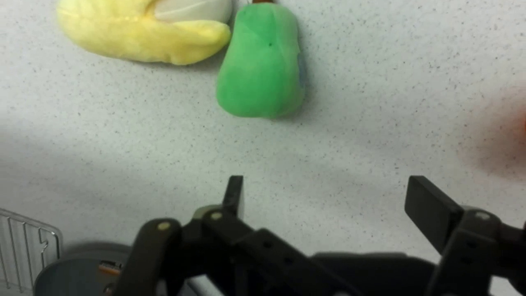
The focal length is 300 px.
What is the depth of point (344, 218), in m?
0.318
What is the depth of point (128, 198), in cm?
35.0
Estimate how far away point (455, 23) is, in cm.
22.1
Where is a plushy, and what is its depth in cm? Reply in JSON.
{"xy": [169, 31], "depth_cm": 20.1}
